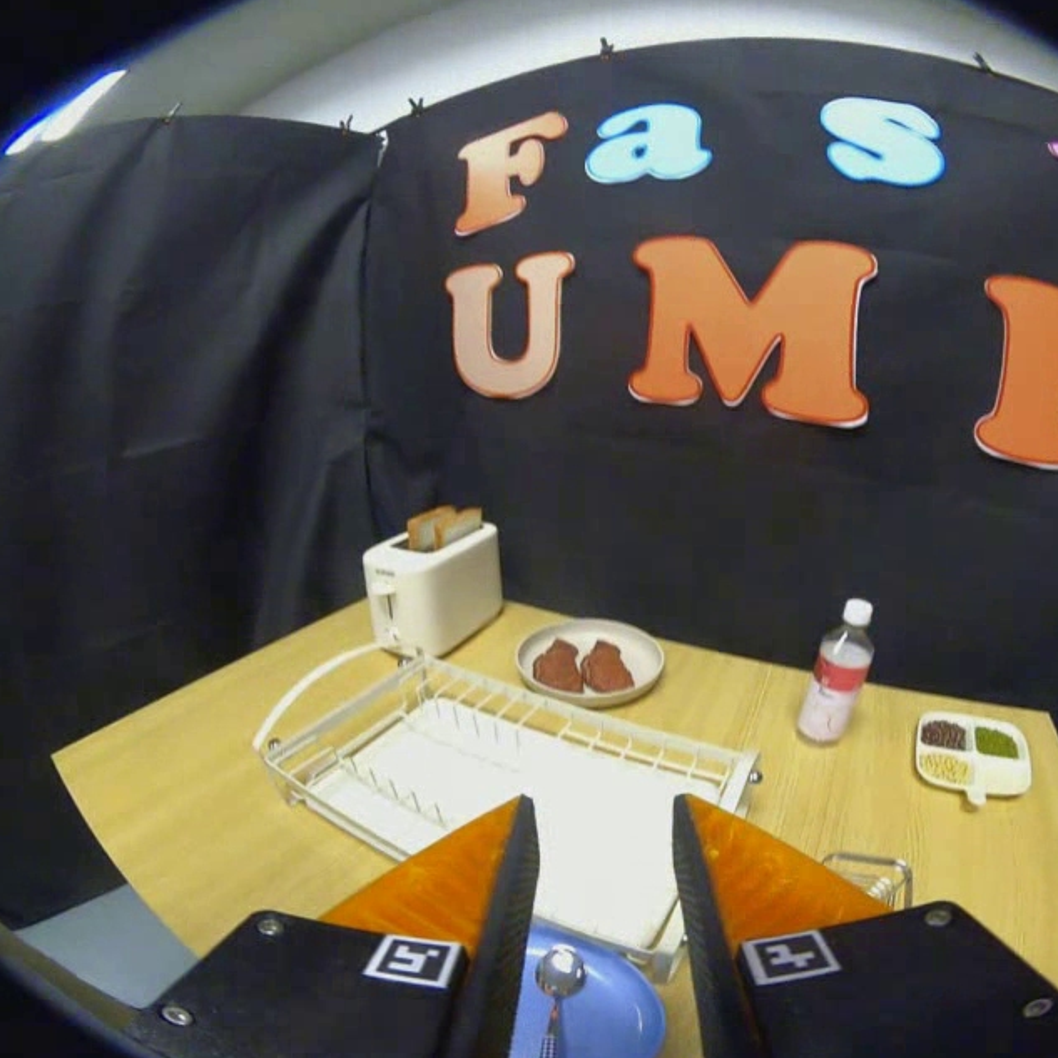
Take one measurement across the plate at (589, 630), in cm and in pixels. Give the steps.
True size ≈ 19.3 cm
Opposite edges: (517, 663), (664, 663)
Size in pixels = 664 - 517 = 147 px
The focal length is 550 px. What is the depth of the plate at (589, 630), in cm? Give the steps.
Distance = focal length × true size / size in pixels = 550 × 19.3 / 147 = 72.2 cm
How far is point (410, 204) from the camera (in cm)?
81.3
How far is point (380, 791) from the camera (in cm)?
45.8
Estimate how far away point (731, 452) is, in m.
0.732
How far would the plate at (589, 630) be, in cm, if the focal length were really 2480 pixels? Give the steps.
Distance = focal length × true size / size in pixels = 2480 × 19.3 / 147 = 325.6 cm
